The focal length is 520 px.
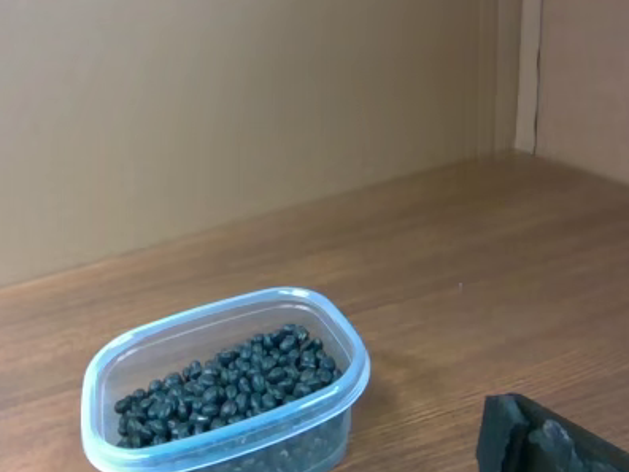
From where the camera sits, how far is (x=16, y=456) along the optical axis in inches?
13.21

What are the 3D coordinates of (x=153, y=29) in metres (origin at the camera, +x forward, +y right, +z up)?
(0.527, -0.172, 0.220)

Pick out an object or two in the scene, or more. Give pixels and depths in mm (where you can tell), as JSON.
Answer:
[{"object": "clear plastic tub", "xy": [218, 460]}, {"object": "brown cardboard wall", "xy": [140, 86], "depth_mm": 544}]

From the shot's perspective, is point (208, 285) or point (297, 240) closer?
point (208, 285)

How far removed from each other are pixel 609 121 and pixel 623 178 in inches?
2.63

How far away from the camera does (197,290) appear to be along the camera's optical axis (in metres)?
0.510

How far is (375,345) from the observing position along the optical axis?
1.340ft

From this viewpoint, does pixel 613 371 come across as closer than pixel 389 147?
Yes

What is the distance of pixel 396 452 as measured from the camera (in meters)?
0.318

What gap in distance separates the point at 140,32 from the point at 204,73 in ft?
0.265

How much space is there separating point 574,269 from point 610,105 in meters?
0.255

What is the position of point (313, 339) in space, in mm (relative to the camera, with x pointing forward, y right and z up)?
(342, -2, -68)

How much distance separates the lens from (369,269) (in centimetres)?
50.9

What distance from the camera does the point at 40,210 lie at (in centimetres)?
55.2

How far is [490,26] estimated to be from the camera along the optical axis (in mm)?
677

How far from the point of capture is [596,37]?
24.31 inches

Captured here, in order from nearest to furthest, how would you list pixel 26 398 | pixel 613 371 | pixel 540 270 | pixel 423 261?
pixel 613 371, pixel 26 398, pixel 540 270, pixel 423 261

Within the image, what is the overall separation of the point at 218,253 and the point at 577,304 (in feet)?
1.137
